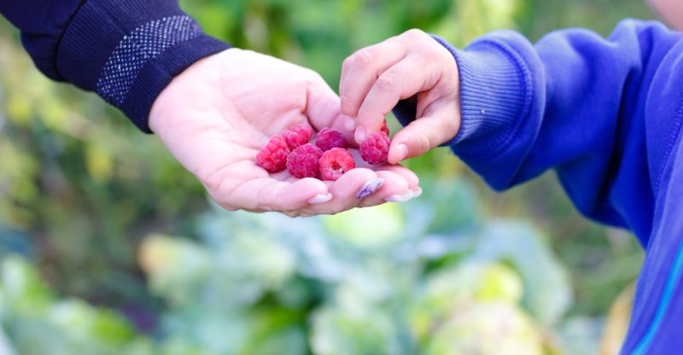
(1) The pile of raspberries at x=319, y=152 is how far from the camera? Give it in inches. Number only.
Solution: 22.7
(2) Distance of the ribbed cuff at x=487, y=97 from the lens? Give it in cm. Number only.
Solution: 58.2
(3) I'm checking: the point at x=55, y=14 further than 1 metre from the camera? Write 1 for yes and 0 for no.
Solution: 0
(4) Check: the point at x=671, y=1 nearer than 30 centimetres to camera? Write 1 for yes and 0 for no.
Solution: 0
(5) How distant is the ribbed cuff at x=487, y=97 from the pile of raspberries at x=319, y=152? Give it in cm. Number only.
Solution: 9.5
